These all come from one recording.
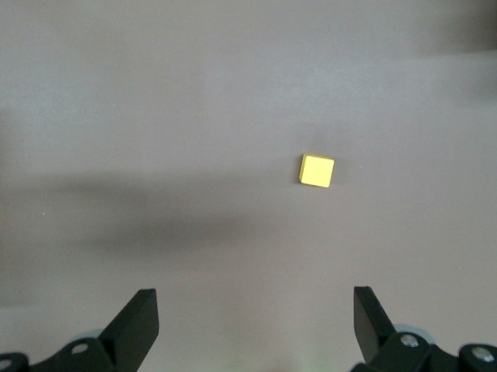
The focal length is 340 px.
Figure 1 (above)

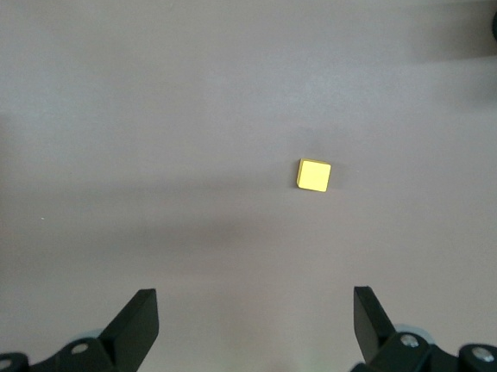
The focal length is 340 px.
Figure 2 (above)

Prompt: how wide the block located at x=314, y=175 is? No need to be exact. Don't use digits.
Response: Six centimetres

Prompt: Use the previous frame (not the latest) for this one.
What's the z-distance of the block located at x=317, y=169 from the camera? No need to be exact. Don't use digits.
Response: Fifty-nine centimetres

